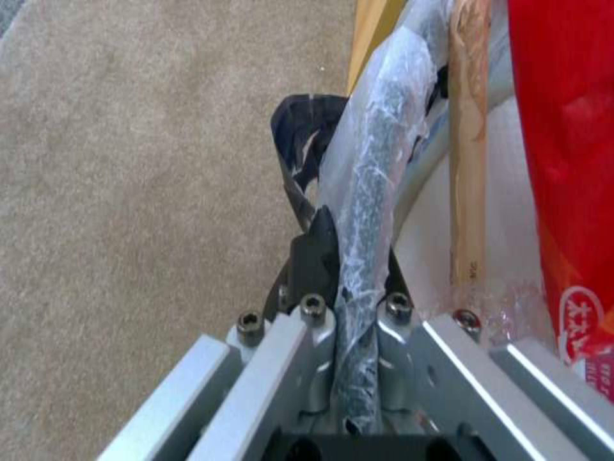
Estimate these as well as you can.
The estimated depth of the wooden stick located at (467, 159) from the camera is 116mm.
The depth of pixel (321, 237) is 120mm.
The camera sees pixel (276, 44) at a depth of 616mm.
